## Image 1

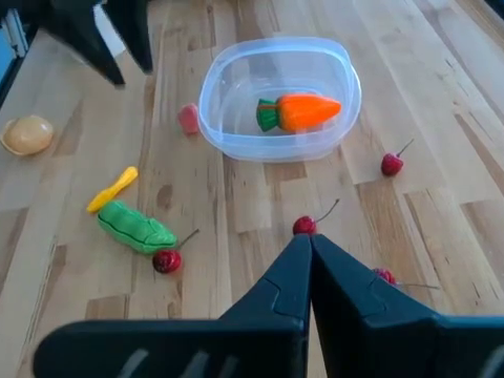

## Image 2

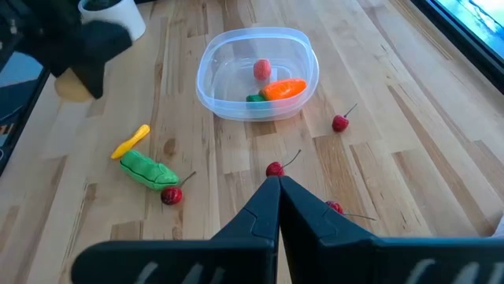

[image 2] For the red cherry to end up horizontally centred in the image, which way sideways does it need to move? right
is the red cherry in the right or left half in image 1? left
